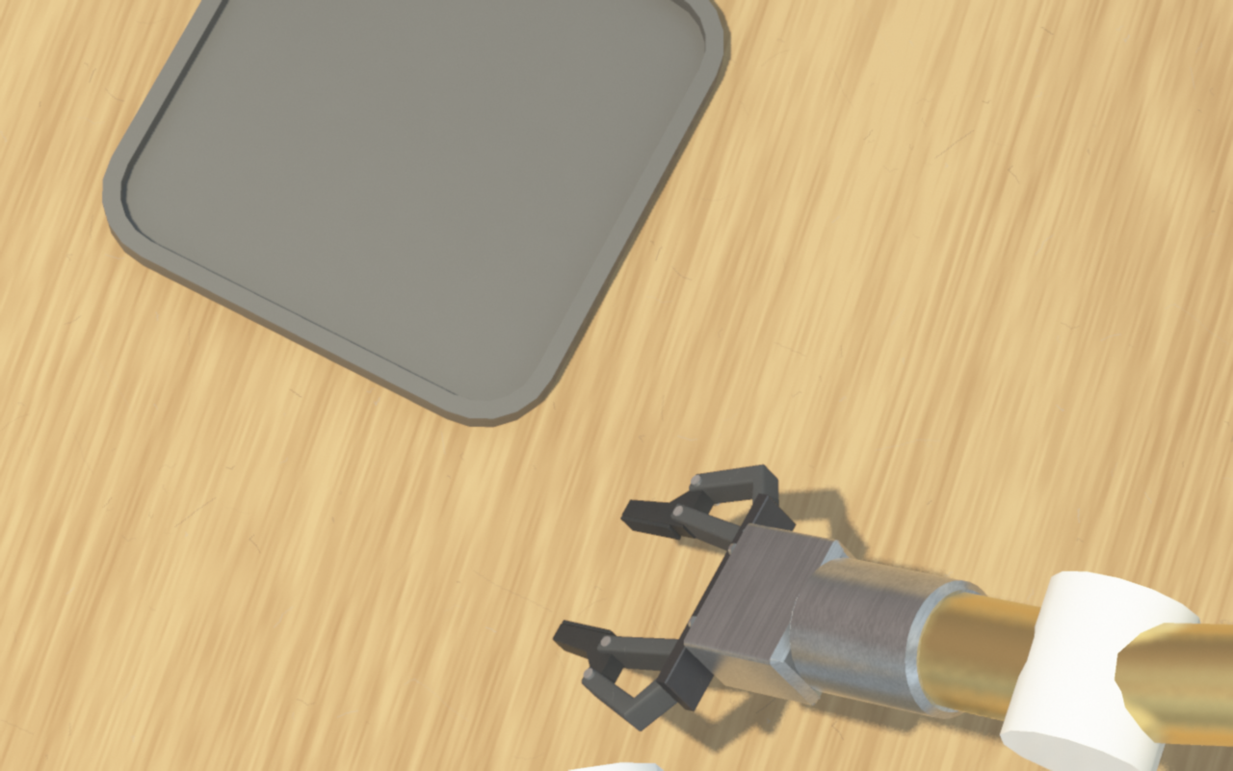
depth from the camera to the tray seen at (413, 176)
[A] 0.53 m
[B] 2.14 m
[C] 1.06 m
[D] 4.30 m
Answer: [B]
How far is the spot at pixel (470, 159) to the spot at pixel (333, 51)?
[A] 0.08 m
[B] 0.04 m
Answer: [A]
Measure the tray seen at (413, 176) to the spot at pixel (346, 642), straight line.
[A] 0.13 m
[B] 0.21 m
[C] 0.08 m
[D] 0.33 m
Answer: [B]
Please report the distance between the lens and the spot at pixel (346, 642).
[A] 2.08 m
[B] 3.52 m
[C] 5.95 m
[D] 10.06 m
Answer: [A]
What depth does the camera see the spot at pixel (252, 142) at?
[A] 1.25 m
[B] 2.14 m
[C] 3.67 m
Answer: [B]
